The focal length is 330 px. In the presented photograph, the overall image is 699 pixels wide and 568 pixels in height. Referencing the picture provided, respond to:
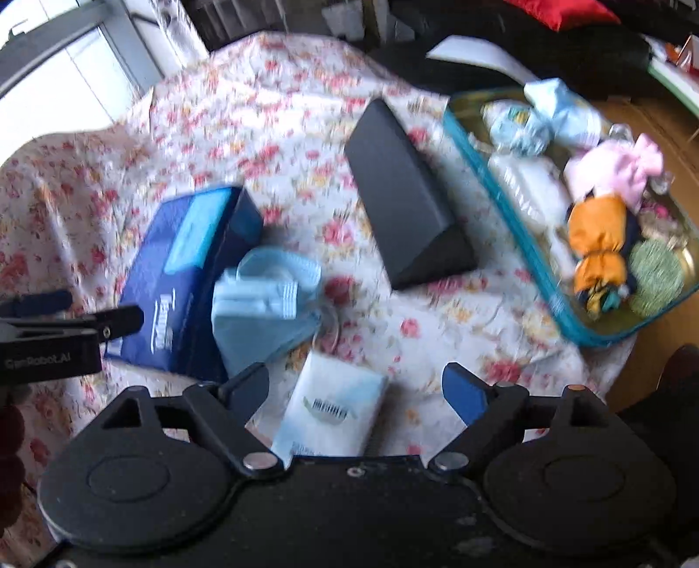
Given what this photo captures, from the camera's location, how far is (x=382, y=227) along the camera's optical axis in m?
0.224

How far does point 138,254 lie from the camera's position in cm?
21.9

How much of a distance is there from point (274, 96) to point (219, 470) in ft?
1.510

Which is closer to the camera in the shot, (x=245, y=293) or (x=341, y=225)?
(x=245, y=293)

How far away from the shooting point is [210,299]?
19.7 cm

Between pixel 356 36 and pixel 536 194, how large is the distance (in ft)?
3.004

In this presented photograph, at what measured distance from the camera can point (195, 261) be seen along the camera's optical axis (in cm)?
19.9

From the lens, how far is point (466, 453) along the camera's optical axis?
0.063 metres

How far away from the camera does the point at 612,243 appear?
17.3cm

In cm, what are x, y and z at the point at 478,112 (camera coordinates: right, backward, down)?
(13.8, -31.1, -20.0)

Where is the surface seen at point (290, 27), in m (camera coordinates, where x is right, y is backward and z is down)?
(-0.178, -0.658, -0.708)

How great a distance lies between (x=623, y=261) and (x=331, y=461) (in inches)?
8.88

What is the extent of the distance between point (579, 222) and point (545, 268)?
0.157ft

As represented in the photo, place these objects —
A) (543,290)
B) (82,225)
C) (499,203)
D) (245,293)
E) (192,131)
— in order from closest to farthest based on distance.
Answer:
(245,293) < (543,290) < (499,203) < (82,225) < (192,131)

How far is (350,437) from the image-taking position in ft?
0.519

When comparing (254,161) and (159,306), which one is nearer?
(159,306)

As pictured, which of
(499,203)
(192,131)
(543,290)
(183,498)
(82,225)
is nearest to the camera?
(183,498)

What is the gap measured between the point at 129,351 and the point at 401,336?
0.603ft

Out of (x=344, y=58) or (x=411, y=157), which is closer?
(x=411, y=157)

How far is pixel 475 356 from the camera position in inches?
7.52

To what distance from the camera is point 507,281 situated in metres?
0.217

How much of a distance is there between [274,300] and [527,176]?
228 millimetres

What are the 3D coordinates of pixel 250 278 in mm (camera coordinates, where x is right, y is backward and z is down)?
(-67, -198, -7)
